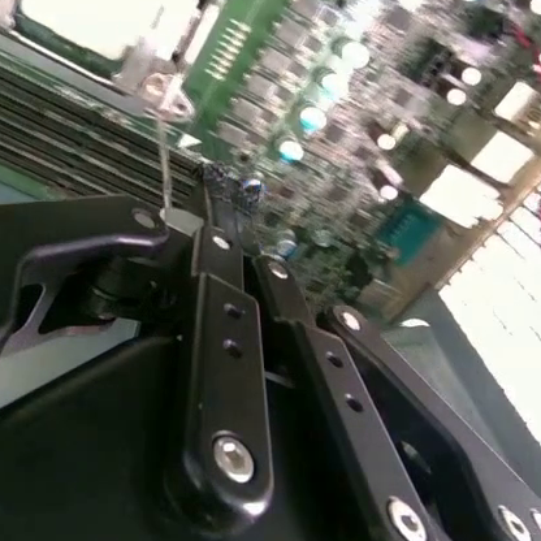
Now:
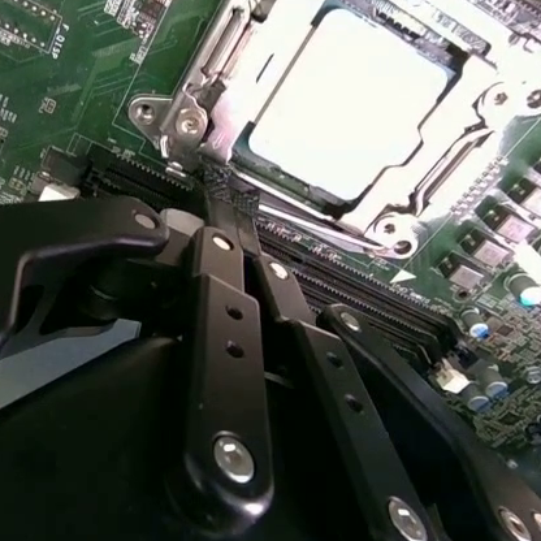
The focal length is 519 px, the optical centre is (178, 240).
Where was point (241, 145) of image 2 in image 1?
[18, 12]
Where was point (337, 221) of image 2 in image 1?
[114, 84]
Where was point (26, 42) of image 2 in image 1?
out of view
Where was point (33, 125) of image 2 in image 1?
out of view
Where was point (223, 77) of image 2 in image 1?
out of view
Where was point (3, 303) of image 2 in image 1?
on the gripper
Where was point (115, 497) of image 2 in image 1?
on the gripper
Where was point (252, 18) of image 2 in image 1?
out of view
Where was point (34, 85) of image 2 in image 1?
out of view
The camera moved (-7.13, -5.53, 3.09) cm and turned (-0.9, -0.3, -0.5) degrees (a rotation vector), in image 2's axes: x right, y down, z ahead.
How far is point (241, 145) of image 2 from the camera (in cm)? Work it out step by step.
Same point in image 1: (18, 12)
Lens distortion: small
Without the rotation = (18, 12) rotated by (0.9, 0.3, 0.5) degrees = (22, 1)
Parallax in x = 22 − 241 = -219 px
Pixels from centre = 22 − 178 = -156 px
Depth = (focal length × move right − pixels from centre × move ahead) ÷ parallax = (519 × (-7.13) − (-156) × 3.09) ÷ (-219) = (-3700.47 − (-482.04)) ÷ (-219) = -3218.43 ÷ (-219) = 14.7 cm
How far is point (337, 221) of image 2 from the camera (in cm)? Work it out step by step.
Same point in image 1: (114, 84)
Lens distortion: small
Without the rotation = (114, 84) rotated by (0.9, 0.3, 0.5) degrees = (118, 75)
Parallax in x = 118 − 337 = -219 px
Pixels from centre = 118 − 178 = -60 px
Depth = (focal length × move right − pixels from centre × move ahead) ÷ parallax = (519 × (-7.13) − (-60) × 3.09) ÷ (-219) = (-3700.47 − (-185.4)) ÷ (-219) = -3515.07 ÷ (-219) = 16.1 cm
